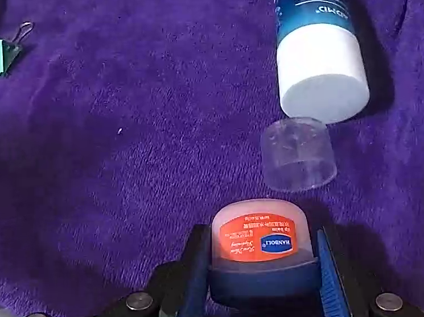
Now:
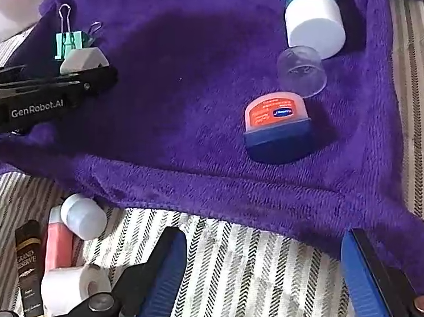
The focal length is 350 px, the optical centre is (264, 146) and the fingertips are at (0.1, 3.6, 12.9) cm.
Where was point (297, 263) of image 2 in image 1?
out of view
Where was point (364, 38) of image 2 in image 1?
[391, 92]
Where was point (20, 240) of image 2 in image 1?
out of view
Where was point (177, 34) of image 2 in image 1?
[123, 53]
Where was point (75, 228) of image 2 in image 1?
out of view
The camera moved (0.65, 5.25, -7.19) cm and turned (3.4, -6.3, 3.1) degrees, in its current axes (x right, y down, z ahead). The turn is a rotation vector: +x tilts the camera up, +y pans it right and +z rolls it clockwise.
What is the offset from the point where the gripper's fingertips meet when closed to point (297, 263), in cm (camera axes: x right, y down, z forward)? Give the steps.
Same point in image 1: out of view, so can't triangulate
Estimated depth ≈ 16.0 cm
Right of the camera ≈ 1.6 cm
Down from the camera ≈ 5.6 cm
Offset = (right, down, depth) - fingertips = (1.6, 5.6, 16.0) - (0.1, 3.6, 12.9) = (1.5, 2.0, 3.1) cm
Between the fingers? no
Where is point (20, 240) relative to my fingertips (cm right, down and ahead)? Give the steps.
Same point in image 1: out of view, so can't triangulate
Estimated depth ≈ 19.1 cm
Right of the camera ≈ -16.7 cm
Down from the camera ≈ 6.4 cm
Offset = (right, down, depth) - fingertips = (-16.7, 6.4, 19.1) - (0.1, 3.6, 12.9) = (-16.8, 2.8, 6.2) cm
Between the fingers? no
